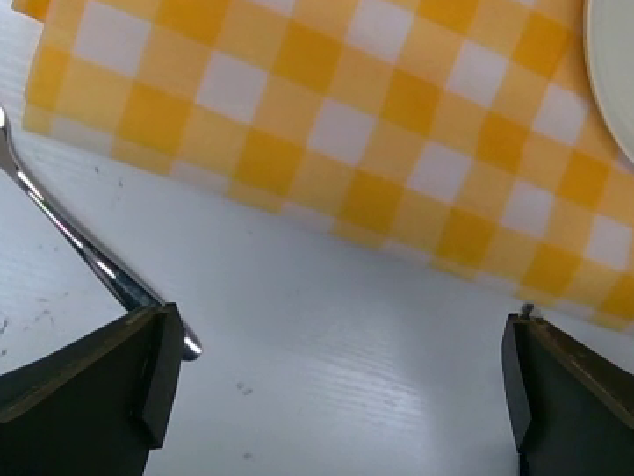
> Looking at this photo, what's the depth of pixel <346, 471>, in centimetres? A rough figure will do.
About 38 centimetres.
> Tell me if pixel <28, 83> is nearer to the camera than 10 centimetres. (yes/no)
No.
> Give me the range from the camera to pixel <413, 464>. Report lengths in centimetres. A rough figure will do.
Maybe 39 centimetres.
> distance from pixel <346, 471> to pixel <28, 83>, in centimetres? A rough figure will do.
Straight line: 25 centimetres.
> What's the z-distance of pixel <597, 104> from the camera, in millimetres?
Pixel <597, 104> sits about 321 millimetres away.
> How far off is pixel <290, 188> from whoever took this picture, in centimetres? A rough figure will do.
That's 32 centimetres.
